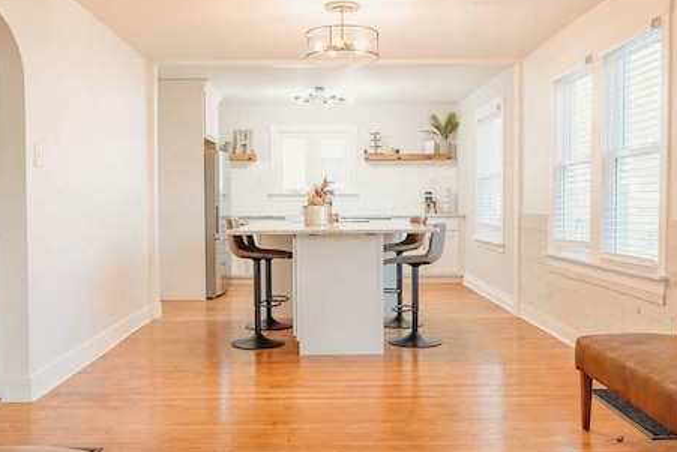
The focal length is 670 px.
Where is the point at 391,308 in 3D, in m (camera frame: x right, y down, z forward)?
(0.48, 0.75, 6.07)

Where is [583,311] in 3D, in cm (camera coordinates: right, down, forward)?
(175, 61, 483)

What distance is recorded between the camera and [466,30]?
17.0ft

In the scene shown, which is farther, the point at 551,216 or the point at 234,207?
the point at 234,207

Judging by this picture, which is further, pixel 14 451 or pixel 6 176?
pixel 6 176

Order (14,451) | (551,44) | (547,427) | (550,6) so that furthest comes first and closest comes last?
(551,44) → (550,6) → (547,427) → (14,451)

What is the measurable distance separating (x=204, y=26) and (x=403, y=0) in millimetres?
1532

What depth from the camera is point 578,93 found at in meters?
5.08

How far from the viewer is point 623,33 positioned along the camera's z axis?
4.20 m

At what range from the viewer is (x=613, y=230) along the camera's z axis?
4.46 metres

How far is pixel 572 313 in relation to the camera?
5.02 meters

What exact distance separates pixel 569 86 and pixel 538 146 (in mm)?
710

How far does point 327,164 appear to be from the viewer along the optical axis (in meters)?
9.16

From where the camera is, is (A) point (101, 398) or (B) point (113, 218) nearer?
(A) point (101, 398)

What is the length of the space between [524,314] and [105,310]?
12.1 feet

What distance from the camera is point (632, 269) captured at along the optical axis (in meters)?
4.09

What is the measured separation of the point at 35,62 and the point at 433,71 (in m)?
4.20

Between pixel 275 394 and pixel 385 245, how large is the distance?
191cm

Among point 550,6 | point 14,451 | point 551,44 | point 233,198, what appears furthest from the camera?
point 233,198

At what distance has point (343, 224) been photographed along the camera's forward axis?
18.7 feet

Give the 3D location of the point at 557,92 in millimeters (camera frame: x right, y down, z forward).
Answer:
(1747, -1067, 5360)

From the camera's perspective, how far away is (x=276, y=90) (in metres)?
8.00

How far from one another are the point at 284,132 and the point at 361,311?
479 cm
